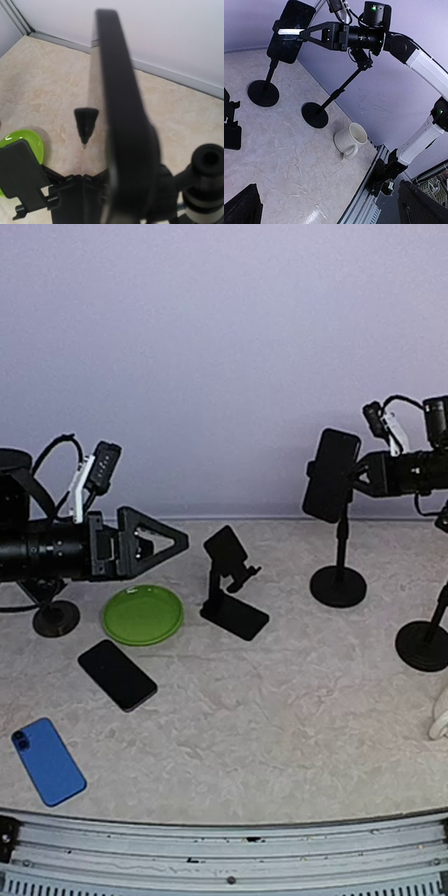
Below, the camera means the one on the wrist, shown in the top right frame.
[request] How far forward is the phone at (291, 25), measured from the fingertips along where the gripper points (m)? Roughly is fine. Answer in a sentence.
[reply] To be level with the phone at (291, 25), the gripper must still advance 0.32 meters.
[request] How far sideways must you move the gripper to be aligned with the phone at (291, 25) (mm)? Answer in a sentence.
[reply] Measured left/right from the fingertips, the phone at (291, 25) sits 78 millimeters left.
